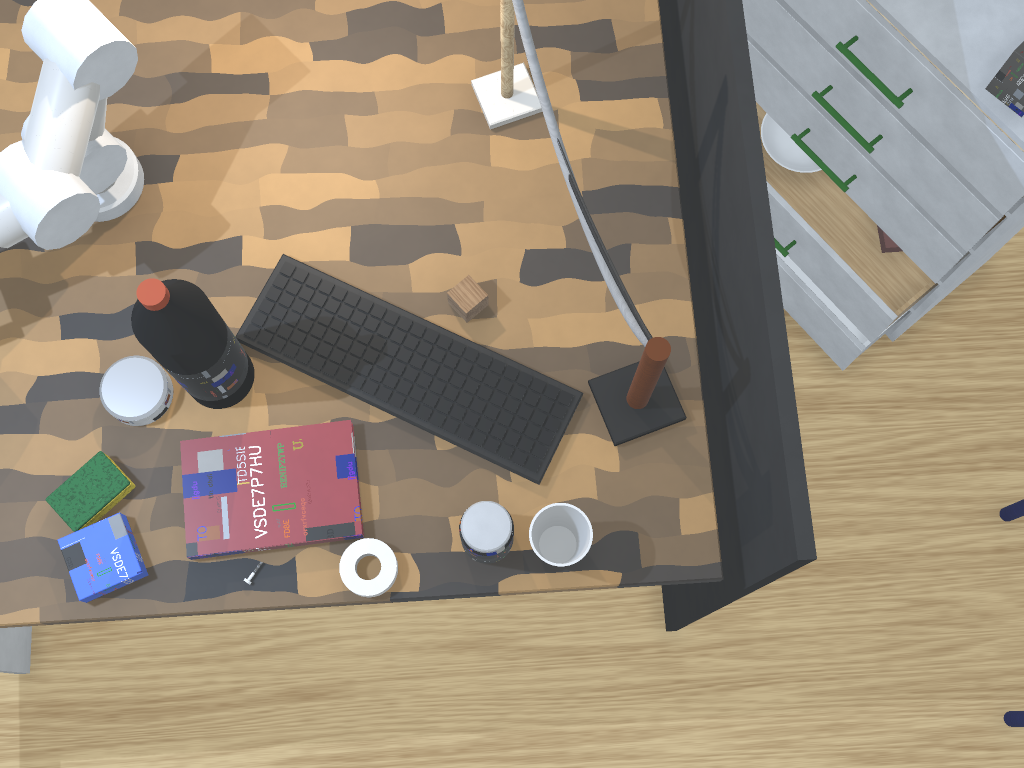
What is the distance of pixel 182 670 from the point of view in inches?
86.50

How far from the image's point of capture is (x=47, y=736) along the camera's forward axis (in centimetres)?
216.4

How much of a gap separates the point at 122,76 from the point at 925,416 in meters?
1.64

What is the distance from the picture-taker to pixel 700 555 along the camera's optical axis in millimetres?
1467

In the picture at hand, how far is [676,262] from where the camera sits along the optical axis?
1.57 meters

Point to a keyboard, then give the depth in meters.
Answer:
(410, 368), 1.512 meters

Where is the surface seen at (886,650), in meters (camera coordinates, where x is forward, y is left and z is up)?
(2.216, -0.698, -0.497)

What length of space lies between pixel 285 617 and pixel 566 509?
995 mm

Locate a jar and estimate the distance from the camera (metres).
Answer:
(486, 532), 1.376 metres

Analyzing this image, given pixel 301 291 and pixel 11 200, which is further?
pixel 301 291

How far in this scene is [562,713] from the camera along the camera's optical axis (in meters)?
2.18

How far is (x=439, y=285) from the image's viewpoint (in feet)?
5.12

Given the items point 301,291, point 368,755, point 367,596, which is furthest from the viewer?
point 368,755

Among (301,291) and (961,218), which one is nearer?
(301,291)

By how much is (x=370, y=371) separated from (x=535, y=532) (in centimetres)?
29.9

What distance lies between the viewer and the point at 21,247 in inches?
61.85

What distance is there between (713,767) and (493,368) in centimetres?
103.9

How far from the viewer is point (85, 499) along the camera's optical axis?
1.45 m

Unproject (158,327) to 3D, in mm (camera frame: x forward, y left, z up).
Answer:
(1259, 374, 60)
